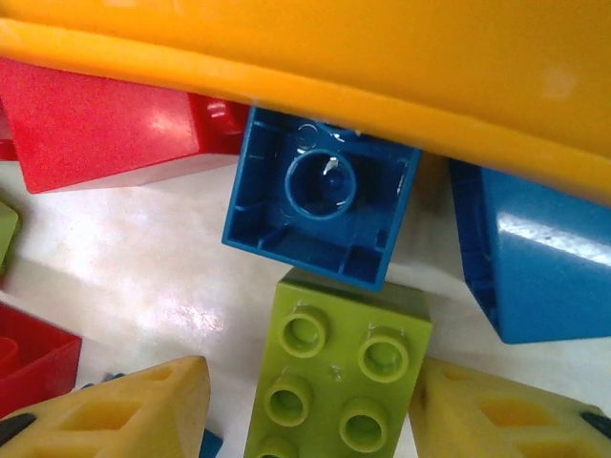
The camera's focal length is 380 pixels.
How far are the tips of the gripper jaws from the lime green lego seen at <339, 377>?
A. 42 millimeters B. 21 millimeters C. 83 millimeters
B
Compute the displacement from the fingertips to the yellow-orange container seen at <382, 57> in the end-effector frame.
A. right: 8 millimeters, up: 72 millimeters, back: 22 millimeters B. right: 8 millimeters, down: 72 millimeters, back: 22 millimeters
A
Relative to the gripper, how far over to the left or right is the upturned blue lego seen at <325, 196>, in millimetres?
right: 3 millimeters
From the hand camera, give the upturned blue lego seen at <325, 196>'s vertical offset from the gripper centerline.
A. down: 46 millimeters B. up: 46 millimeters
B
